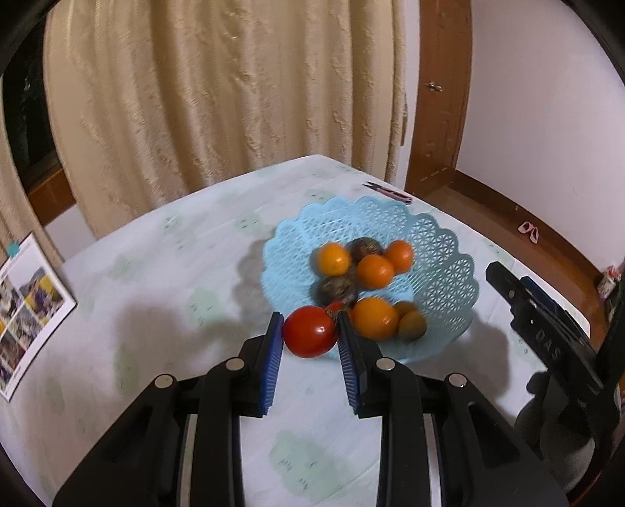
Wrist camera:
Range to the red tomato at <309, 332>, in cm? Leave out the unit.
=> 10.9
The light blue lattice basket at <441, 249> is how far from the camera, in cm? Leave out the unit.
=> 25.1
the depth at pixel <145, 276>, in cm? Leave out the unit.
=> 28.2
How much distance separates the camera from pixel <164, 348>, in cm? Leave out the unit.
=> 20.8
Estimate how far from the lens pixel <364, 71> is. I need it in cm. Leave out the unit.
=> 66.9
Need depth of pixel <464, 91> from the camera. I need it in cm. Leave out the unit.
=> 139.1
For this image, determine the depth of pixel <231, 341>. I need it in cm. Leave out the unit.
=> 21.9
